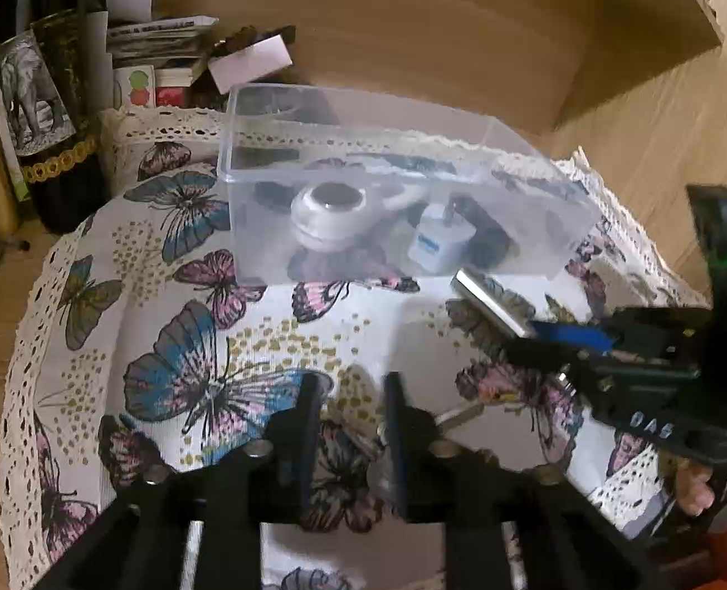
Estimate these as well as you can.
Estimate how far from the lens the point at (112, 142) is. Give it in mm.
205

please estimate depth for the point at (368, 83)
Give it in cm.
35.5

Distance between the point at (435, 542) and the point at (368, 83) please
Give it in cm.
43.2

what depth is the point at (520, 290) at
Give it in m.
0.237

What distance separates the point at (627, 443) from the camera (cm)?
16.4

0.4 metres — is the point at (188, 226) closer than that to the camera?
yes

